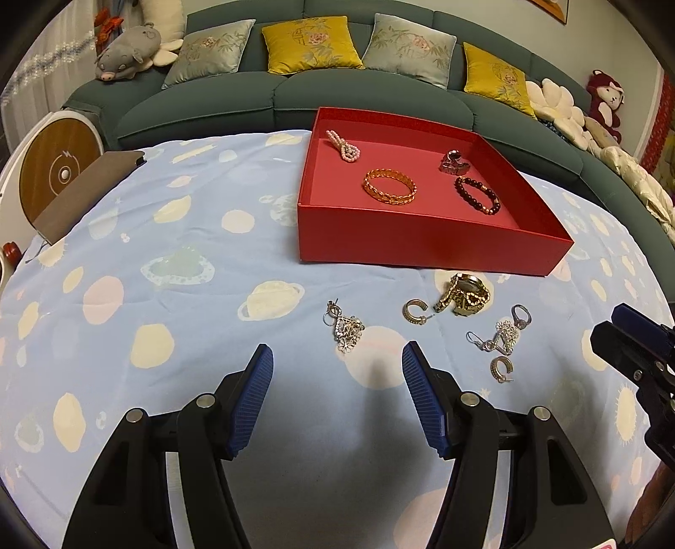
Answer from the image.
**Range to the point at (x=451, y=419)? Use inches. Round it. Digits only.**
3

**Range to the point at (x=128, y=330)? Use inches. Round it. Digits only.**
6

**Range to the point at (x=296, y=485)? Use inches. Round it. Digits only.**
4

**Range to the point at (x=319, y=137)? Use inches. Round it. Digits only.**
13

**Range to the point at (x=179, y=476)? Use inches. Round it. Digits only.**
4

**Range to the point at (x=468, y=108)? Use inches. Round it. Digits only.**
29

